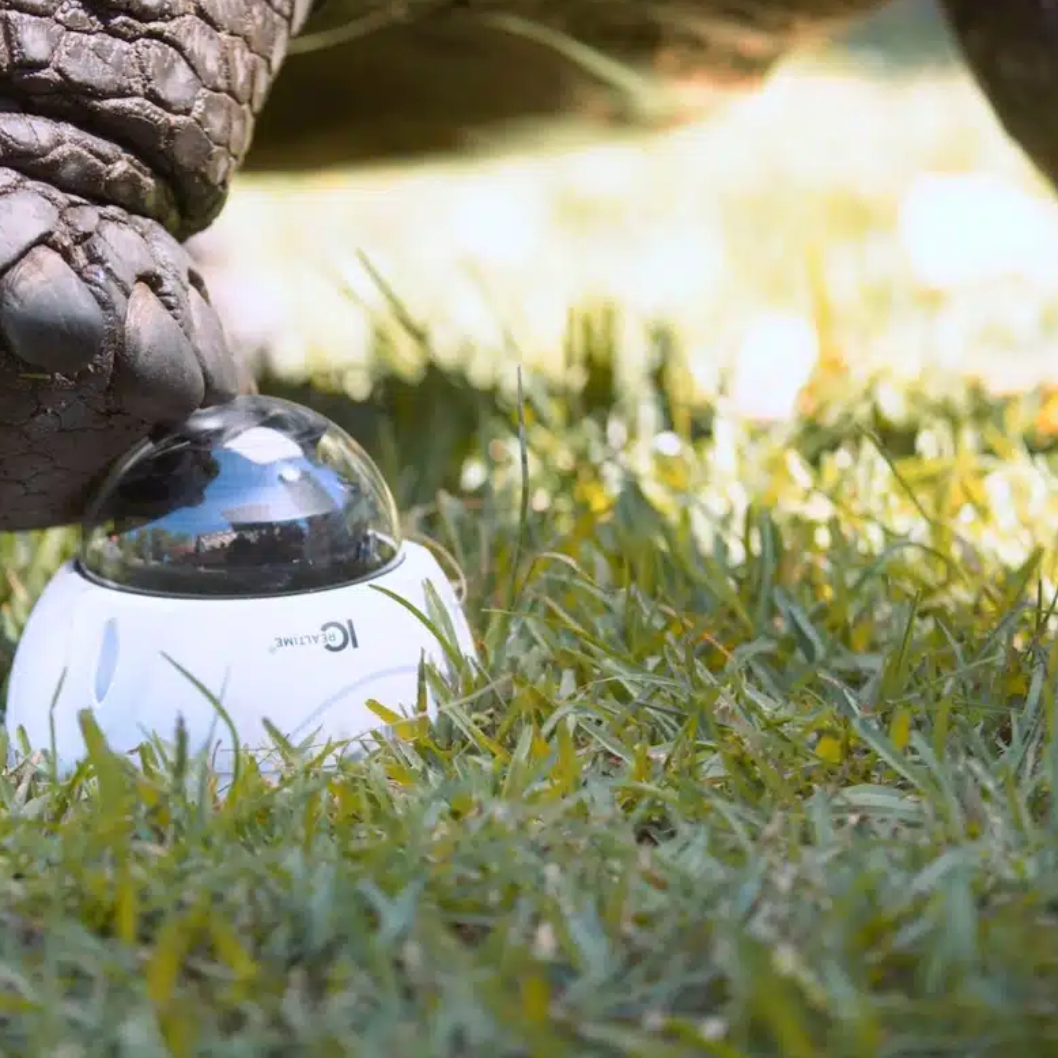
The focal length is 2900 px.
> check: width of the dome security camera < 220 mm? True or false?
True.
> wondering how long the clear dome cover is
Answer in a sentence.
I'd guess 96 mm.
